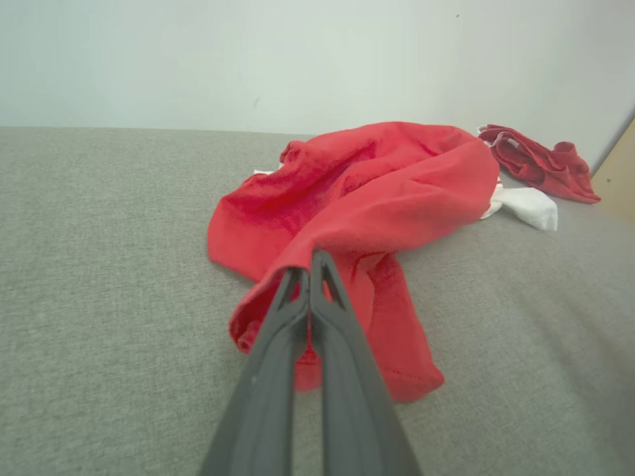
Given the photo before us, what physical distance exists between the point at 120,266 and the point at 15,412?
0.087 m

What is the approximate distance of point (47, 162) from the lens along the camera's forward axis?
25.3cm

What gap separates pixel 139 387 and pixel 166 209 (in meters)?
0.135

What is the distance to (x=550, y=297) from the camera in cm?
27.3

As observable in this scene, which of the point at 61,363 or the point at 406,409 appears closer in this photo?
the point at 61,363

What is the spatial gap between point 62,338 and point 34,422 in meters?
0.040

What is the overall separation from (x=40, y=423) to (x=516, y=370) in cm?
26.4

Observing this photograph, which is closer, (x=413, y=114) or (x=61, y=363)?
(x=61, y=363)

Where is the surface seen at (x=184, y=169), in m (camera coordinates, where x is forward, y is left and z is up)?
(0.289, 0.121, 0.063)

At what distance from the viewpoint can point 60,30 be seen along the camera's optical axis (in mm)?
415

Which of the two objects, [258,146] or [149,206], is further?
[258,146]

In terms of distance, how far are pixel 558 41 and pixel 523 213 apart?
718 mm

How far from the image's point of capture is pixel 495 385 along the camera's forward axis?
196 millimetres

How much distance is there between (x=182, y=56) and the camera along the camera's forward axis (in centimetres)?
49.5

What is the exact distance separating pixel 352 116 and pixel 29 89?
545 millimetres

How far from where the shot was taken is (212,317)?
178 mm

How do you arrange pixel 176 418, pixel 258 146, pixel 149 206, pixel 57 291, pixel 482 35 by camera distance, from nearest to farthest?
pixel 176 418, pixel 57 291, pixel 149 206, pixel 258 146, pixel 482 35

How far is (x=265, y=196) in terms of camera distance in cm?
23.8

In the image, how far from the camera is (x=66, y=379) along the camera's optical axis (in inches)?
5.32

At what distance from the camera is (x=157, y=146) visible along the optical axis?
0.322 metres

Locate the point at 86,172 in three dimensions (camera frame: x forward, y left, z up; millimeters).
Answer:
(253, 189, 54)

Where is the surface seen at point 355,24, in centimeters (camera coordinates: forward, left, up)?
(57.8, -6.8, 38.1)

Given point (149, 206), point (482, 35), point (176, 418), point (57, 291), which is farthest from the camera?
point (482, 35)
